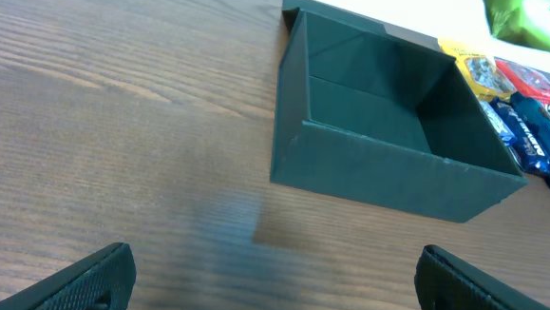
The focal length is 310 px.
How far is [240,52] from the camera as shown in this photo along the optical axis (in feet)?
1.262

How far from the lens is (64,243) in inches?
7.65

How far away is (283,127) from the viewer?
27.8cm

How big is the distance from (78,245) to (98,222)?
0.059 ft

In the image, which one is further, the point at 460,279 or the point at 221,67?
the point at 221,67

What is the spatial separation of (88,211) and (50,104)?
110 mm

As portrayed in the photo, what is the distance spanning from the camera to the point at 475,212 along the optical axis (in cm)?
29.3

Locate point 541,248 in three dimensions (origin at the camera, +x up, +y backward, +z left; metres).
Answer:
(-0.099, -0.325, -0.281)

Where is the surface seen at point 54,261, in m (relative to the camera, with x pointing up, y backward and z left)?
(-0.065, -0.187, 0.135)

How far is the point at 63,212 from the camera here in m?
0.206

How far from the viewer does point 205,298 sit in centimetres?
20.0

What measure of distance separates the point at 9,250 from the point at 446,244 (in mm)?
338

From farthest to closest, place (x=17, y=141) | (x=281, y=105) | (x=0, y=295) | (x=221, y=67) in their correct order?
(x=221, y=67) → (x=281, y=105) → (x=17, y=141) → (x=0, y=295)

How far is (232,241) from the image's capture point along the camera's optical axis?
0.229 meters

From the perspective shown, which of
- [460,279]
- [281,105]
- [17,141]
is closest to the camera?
[460,279]

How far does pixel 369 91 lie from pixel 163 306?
0.341 meters

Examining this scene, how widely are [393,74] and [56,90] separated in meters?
0.364

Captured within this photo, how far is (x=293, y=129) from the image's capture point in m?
0.241

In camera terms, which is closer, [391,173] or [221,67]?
[391,173]

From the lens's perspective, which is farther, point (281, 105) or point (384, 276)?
point (281, 105)

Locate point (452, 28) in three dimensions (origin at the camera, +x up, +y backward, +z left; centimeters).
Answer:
(26.5, -63.7, -37.1)

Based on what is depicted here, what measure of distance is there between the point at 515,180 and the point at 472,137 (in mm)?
71

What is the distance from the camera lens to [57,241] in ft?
0.638
